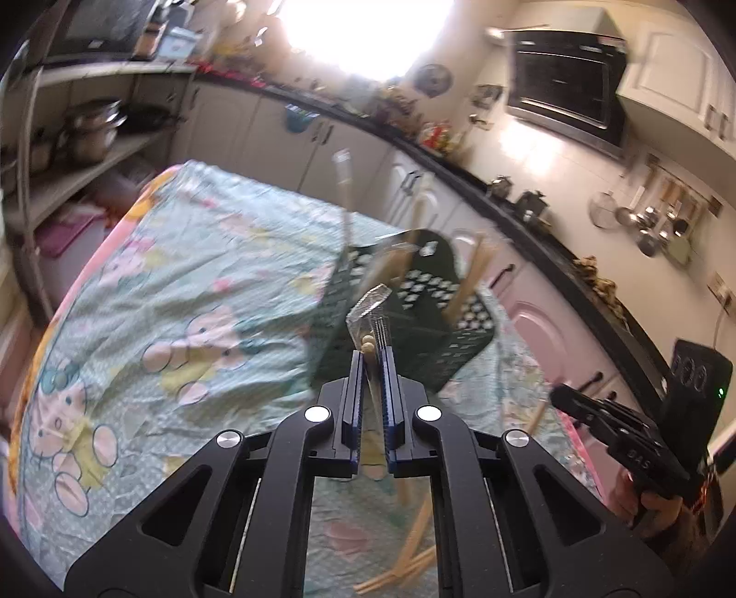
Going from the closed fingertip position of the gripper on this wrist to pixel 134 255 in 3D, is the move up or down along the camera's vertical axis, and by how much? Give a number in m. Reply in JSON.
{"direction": "up", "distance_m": 0.082}

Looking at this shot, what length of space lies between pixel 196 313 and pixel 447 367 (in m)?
0.282

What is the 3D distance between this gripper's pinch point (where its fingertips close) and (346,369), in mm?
148

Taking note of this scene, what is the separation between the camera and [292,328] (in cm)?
30.9

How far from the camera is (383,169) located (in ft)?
5.170

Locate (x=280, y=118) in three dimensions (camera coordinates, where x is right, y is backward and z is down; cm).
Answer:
(-47.4, -128.1, -94.7)

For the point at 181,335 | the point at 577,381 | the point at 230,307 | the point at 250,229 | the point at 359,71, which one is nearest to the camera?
the point at 181,335

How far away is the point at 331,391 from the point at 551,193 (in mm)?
1498

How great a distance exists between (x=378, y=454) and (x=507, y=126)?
1.928 meters

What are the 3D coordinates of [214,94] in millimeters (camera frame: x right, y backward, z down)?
(-819, -1072, -1058)

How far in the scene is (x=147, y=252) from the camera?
10.75 inches

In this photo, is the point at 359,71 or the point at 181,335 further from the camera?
the point at 359,71

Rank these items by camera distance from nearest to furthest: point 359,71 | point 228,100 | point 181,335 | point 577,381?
point 181,335 → point 577,381 → point 228,100 → point 359,71

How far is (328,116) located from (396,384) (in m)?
1.617

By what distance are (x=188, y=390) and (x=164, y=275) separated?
0.485ft

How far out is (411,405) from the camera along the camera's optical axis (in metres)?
0.086

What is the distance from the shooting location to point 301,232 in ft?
1.536

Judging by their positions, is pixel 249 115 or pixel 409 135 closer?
pixel 249 115

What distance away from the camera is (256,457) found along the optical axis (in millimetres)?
63

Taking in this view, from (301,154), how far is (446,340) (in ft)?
4.998

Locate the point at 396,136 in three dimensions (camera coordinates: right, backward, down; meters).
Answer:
(0.186, -1.611, -0.997)

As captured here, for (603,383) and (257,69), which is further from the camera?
(257,69)

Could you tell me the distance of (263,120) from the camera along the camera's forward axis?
1.261 meters

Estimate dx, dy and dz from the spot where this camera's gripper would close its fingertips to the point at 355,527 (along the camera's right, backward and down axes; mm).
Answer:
(-9, -39, 153)

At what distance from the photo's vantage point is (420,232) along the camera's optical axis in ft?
0.884

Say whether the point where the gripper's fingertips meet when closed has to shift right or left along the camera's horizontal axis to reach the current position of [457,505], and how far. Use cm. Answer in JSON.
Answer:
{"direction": "right", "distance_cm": 1.9}

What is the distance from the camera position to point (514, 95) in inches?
48.88
